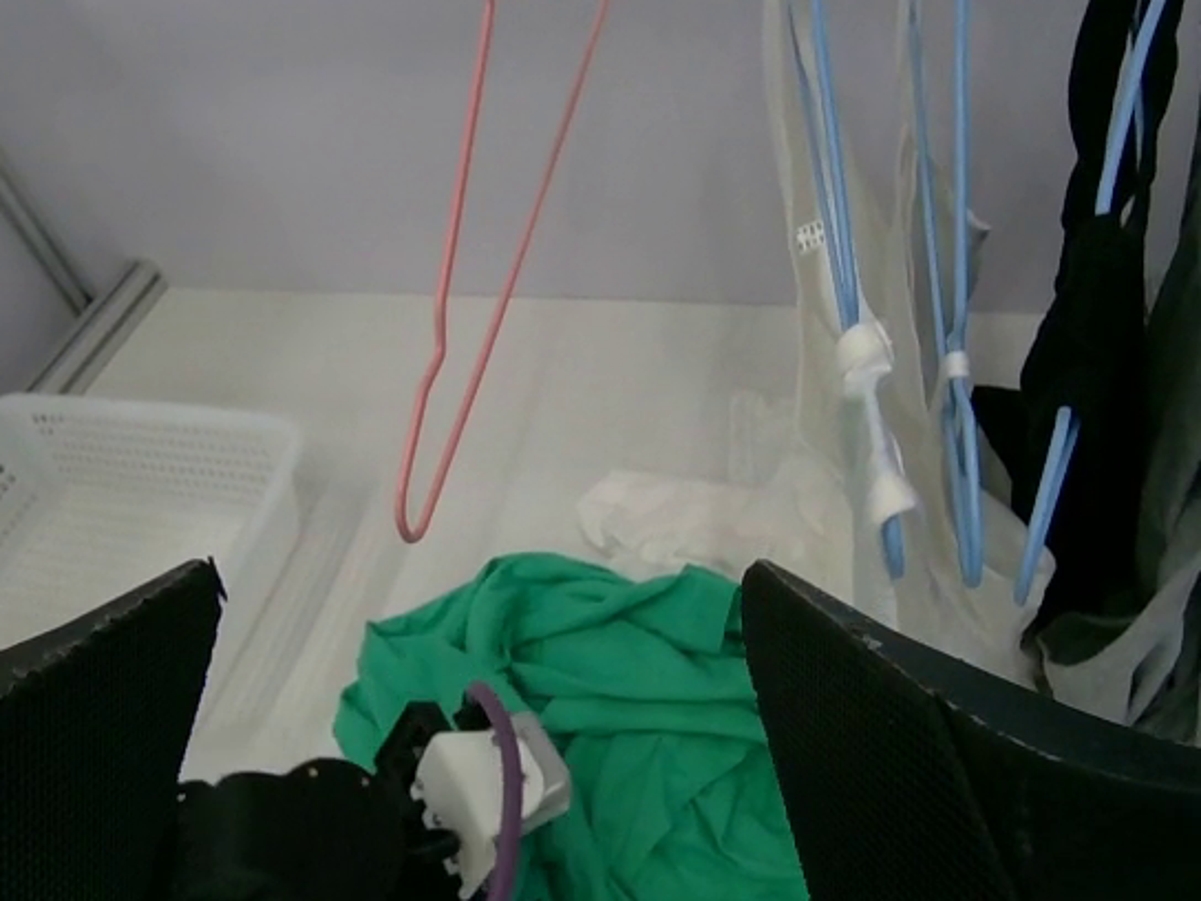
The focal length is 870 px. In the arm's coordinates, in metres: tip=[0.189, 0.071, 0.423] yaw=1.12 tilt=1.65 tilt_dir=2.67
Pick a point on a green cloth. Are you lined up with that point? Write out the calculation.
Green cloth: at (674, 842)
Where the gripper would land, going straight down: below the picture
Error right in the picture ≈ 0.031 m
Error up in the picture ≈ 0.094 m
Picture right, in the arm's axes = (cos(yaw), sin(yaw)) = (cos(1.12), sin(1.12)) = (0.436, 0.900)
Picture up, in the arm's axes = (-sin(yaw), cos(yaw)) = (-0.900, 0.436)
Move = error right × picture right + error up × picture up = 0.031 × (0.436, 0.900) + 0.094 × (-0.900, 0.436) = (-0.071, 0.069) m
Target = tip + move = (0.189, 0.071) + (-0.071, 0.069) = (0.118, 0.140) m
Distance to move = √((-0.071)² + 0.069²) = 0.099 m
Lined up (within 0.02 m)? 0.099 ≥ 0.02, so no
